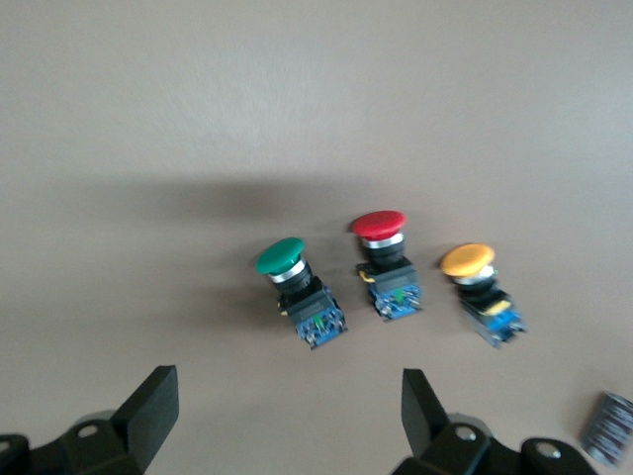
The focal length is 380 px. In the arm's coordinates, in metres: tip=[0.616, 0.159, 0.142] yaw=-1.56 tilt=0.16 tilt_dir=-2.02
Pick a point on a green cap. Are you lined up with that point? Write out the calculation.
Green cap: at (278, 259)
Going straight down, the gripper lands at: (279, 292)
Gap right in the image ≈ -0.001 m
Gap up in the image ≈ 0.026 m
Image right, in the arm's axes = (cos(yaw), sin(yaw)) = (cos(-1.56), sin(-1.56)) = (0.011, -1.000)
Image up, in the arm's axes = (-sin(yaw), cos(yaw)) = (1.000, 0.011)
Move = gap right × image right + gap up × image up = -0.001 × (0.011, -1.000) + 0.026 × (1.000, 0.011) = (0.026, 0.001) m
New position = tip + move = (0.616, 0.159) + (0.026, 0.001) = (0.642, 0.160) m
Length of the move = √(0.026² + 0.001²) = 0.026 m
Lined up (within 0.02 m)? 0.026 ≥ 0.02, so no
